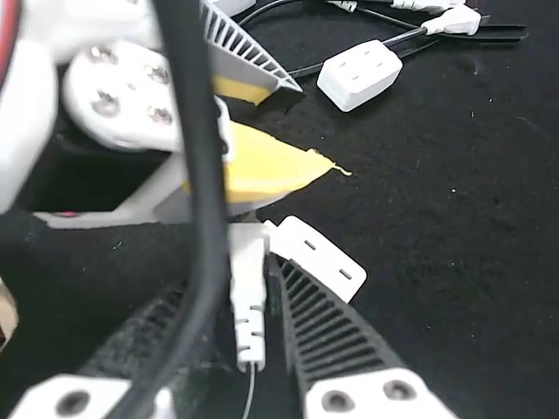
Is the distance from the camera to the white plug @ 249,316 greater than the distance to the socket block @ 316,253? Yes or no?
no
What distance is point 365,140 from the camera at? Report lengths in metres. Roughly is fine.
0.23 metres
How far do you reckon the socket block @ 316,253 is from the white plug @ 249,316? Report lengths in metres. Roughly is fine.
0.10 metres
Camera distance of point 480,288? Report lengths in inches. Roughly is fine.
8 inches
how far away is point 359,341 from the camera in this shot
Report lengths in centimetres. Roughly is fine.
9 centimetres
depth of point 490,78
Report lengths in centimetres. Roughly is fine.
27 centimetres
